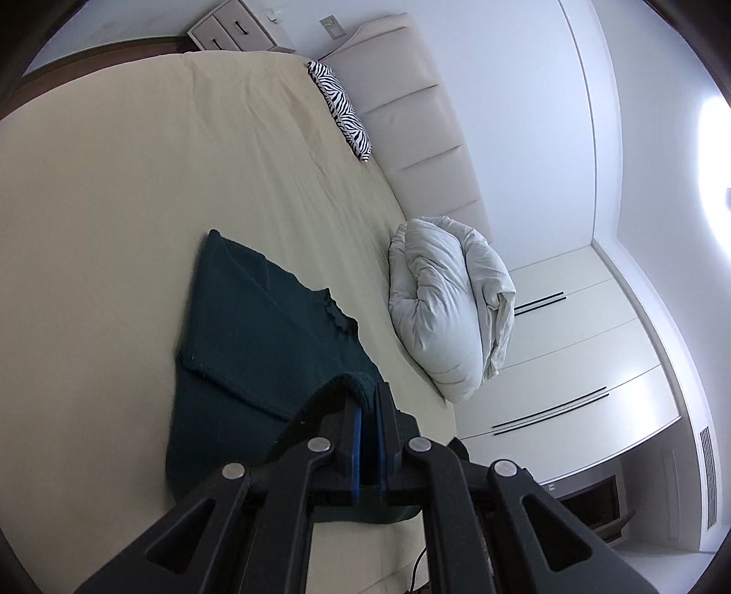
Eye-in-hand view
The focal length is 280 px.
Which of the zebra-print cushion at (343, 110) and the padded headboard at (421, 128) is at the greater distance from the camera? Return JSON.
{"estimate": "padded headboard"}
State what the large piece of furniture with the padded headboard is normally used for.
It is a bed, normally used for sleeping on.
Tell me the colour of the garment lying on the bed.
The garment is dark green.
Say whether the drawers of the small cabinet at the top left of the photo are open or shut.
The drawers are shut.
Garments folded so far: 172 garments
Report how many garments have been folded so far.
172 garments
